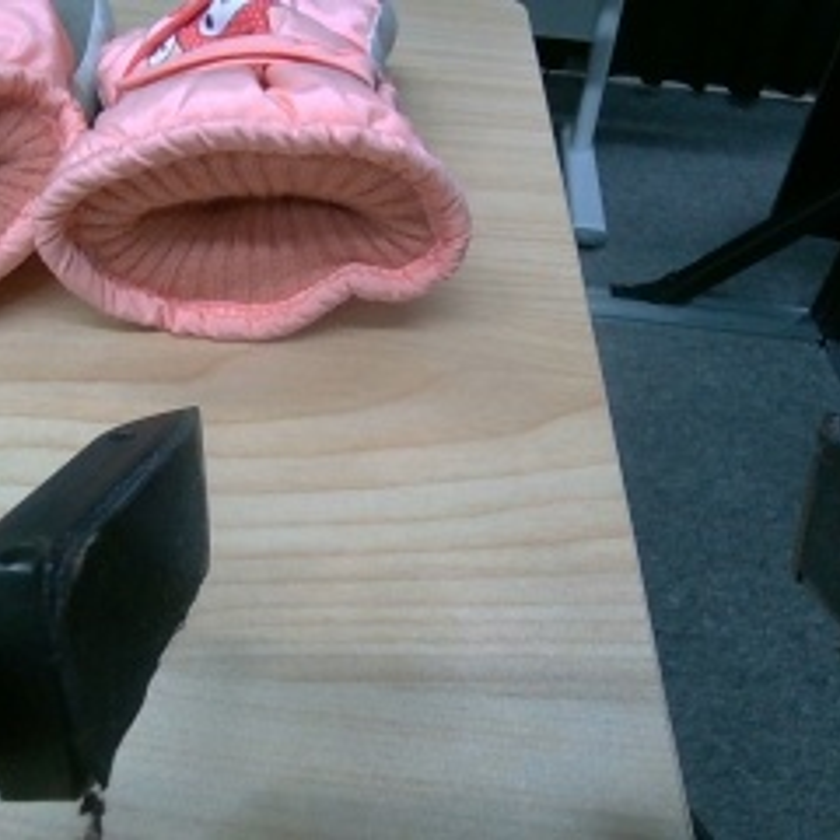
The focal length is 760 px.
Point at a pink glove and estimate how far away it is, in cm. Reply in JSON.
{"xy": [250, 201], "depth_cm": 18.6}
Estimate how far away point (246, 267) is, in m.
0.187
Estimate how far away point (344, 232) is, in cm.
18.6
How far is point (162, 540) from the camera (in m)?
0.082
